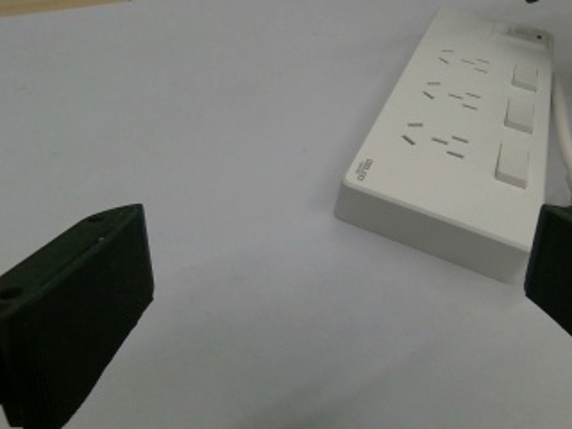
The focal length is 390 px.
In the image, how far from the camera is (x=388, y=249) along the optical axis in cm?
17.5

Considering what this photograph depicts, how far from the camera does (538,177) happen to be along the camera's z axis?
0.566ft

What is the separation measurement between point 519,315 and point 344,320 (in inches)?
2.92

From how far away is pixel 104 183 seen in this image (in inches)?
7.84

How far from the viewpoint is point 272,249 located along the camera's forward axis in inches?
6.88

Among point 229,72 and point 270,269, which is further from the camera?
point 229,72

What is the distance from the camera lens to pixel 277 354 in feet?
0.475

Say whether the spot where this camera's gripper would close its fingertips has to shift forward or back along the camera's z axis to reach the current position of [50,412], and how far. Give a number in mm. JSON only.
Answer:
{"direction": "back", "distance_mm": 48}

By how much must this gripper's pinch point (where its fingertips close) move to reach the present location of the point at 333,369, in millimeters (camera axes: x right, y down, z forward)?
(0, 49, 29)

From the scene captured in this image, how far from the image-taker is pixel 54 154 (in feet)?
0.694

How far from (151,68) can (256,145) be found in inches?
4.19

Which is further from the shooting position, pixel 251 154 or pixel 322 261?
pixel 251 154

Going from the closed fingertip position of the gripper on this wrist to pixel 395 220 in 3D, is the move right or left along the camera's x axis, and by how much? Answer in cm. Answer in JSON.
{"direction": "right", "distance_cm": 3.1}

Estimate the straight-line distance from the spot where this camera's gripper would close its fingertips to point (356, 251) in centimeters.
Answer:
6.5

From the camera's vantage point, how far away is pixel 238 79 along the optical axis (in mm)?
261

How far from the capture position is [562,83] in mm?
269

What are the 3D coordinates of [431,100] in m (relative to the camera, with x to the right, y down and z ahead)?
(0.081, -0.063, 0.209)

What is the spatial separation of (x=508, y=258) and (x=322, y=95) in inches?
6.00

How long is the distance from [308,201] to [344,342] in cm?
7.3

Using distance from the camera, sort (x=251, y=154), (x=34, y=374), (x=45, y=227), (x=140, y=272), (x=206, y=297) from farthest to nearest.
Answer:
1. (x=251, y=154)
2. (x=45, y=227)
3. (x=206, y=297)
4. (x=140, y=272)
5. (x=34, y=374)

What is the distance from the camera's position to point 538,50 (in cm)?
24.9

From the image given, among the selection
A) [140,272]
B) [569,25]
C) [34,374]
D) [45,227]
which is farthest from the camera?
[569,25]

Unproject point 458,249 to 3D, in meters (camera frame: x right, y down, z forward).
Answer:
(0.075, 0.015, 0.164)

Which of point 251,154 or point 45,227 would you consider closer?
point 45,227

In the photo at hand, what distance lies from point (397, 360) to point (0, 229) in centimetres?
17.9

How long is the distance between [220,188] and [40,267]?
0.434 feet

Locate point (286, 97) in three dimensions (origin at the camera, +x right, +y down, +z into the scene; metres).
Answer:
(0.001, -0.075, 0.250)
